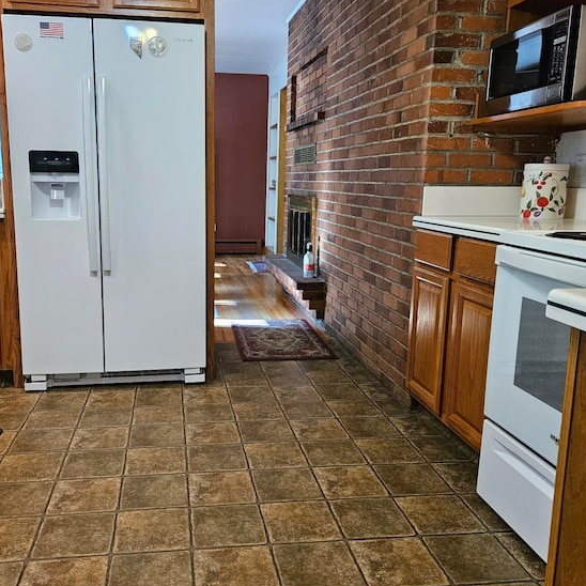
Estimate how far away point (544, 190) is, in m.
2.291
